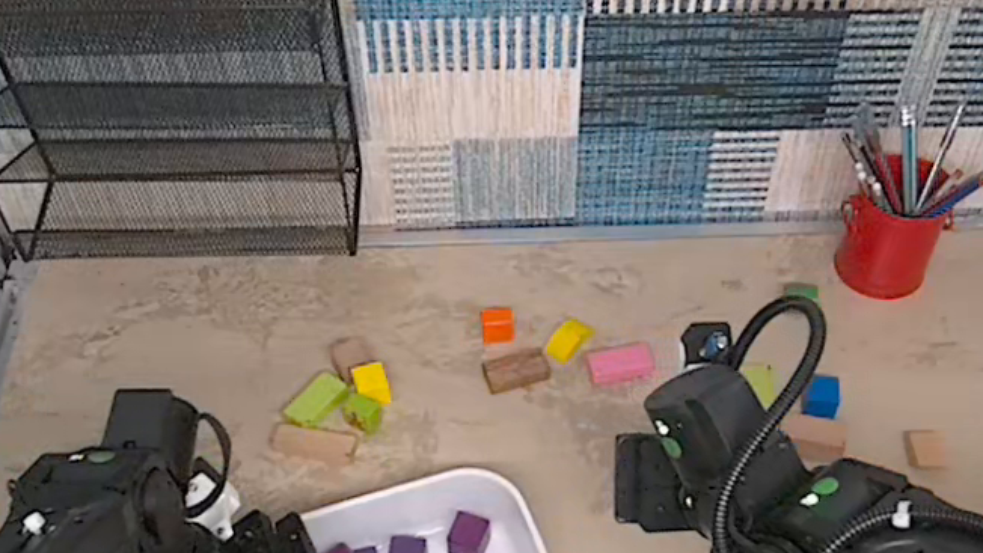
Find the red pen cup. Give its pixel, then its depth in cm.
(879, 253), 115.9 cm
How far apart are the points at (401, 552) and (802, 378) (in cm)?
41.0
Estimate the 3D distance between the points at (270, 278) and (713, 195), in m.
0.486
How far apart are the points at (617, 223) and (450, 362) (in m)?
0.277
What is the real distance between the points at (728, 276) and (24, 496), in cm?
76.7
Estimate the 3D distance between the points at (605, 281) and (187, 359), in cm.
43.2
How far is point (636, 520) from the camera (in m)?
0.837
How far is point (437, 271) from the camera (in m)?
1.212
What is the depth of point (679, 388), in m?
0.718
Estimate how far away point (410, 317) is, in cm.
117.0
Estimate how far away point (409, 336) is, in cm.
115.1
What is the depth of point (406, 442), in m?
1.066
